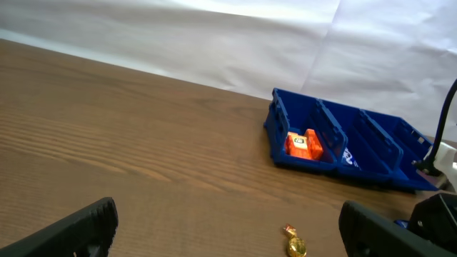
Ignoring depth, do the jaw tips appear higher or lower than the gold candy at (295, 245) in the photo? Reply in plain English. The jaw tips are higher in the photo.
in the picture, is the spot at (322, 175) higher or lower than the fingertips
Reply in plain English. In the picture, the spot at (322, 175) appears higher than the fingertips.
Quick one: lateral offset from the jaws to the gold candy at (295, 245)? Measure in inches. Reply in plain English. The TCP must translate sideways to align with the gold candy at (295, 245), by 3.0 in to the right.
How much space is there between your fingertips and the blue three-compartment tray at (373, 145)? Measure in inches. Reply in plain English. Measured at the fingertips, my distance to the blue three-compartment tray at (373, 145) is 16.9 in.
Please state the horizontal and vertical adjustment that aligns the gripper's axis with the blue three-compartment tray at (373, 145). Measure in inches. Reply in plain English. The alignment correction needed for the blue three-compartment tray at (373, 145) in the gripper frame is 10.1 in to the right and 5.6 in down.
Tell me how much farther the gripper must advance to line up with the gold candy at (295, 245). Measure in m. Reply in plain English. Only counting the approach direction, the gold candy at (295, 245) is forward of the fingertip plane by 0.111 m.
